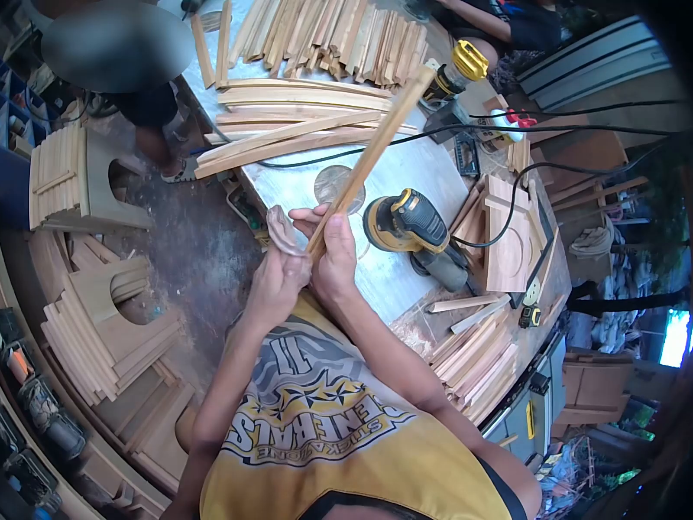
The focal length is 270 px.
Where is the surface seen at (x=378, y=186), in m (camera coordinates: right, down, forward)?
(0.073, -0.163, 0.576)

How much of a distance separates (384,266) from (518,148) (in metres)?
0.711

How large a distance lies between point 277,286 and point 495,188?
1.645 feet

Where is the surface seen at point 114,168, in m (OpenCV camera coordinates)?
(-1.234, -0.529, 0.975)

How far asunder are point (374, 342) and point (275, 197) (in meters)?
0.327

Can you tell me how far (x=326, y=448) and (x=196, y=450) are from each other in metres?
0.212

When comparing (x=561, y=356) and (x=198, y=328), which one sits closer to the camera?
(x=561, y=356)

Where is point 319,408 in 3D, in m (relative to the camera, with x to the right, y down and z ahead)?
(-0.030, 0.182, 0.292)

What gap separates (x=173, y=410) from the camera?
933mm

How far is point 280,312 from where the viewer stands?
34.9cm

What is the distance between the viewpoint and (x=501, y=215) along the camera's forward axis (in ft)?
1.716

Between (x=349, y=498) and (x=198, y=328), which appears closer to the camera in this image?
(x=349, y=498)

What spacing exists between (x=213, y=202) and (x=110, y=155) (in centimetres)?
59.0

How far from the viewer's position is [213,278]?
3.946 ft

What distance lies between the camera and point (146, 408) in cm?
81.6

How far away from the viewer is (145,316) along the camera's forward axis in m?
1.027

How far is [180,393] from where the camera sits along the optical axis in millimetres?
1042

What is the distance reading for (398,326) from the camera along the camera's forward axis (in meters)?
0.591

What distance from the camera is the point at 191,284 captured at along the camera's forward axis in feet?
3.735

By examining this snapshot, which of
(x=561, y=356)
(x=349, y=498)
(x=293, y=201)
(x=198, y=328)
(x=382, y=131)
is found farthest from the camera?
(x=198, y=328)

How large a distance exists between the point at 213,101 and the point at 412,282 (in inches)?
23.72

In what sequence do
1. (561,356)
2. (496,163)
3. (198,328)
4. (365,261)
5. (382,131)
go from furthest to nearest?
(198,328)
(561,356)
(496,163)
(365,261)
(382,131)
